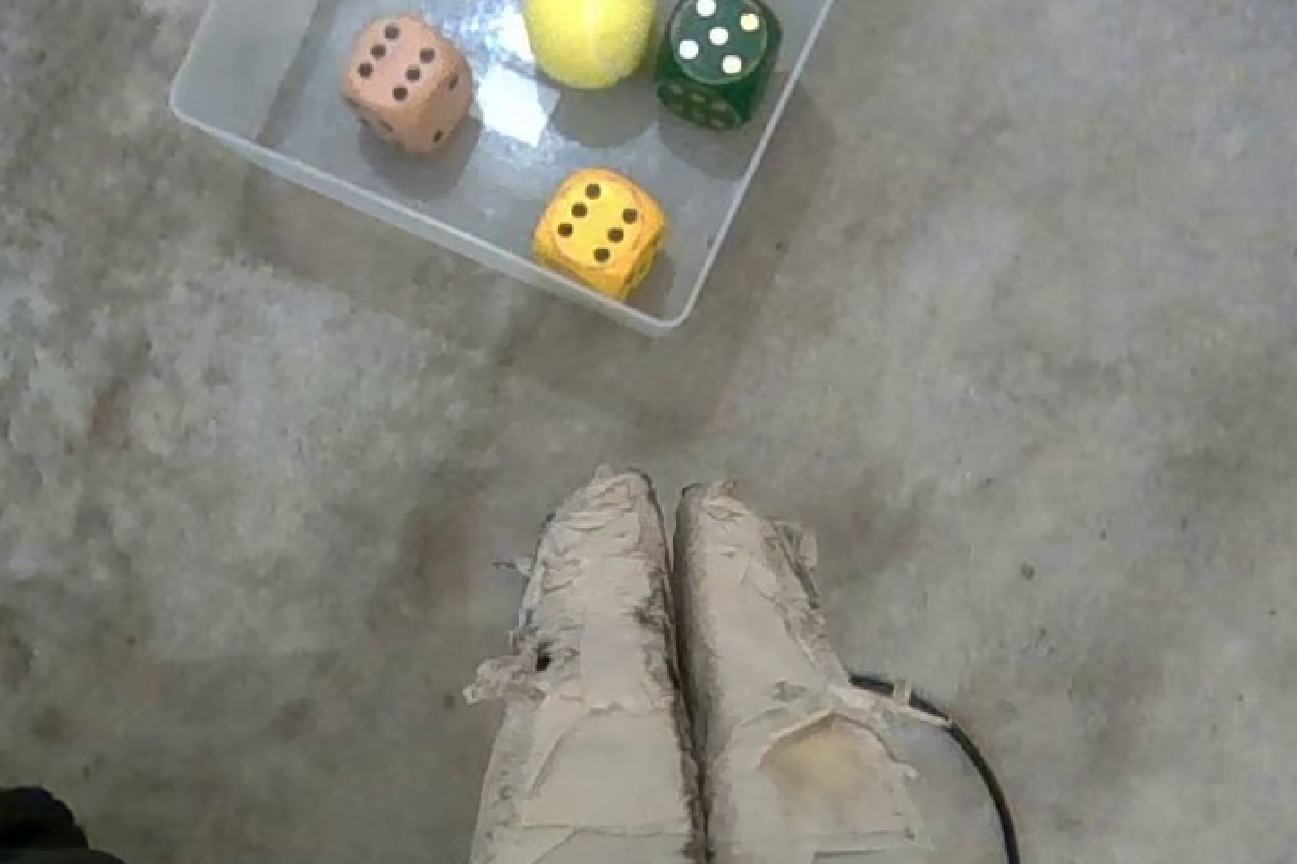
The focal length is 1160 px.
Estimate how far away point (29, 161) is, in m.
0.62
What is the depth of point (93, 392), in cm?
61.9
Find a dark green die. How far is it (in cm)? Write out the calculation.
Pixel: (716, 49)
Edge pixels: (662, 38), (769, 73)
Span in the image = √((769 - 662)² + (73 - 38)²) = 113 px
Real span ≈ 5.3 cm
Distance = focal length × real span / span in the image = 1160 × 5.3 / 113 = 54.4 cm
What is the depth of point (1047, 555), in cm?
58.2
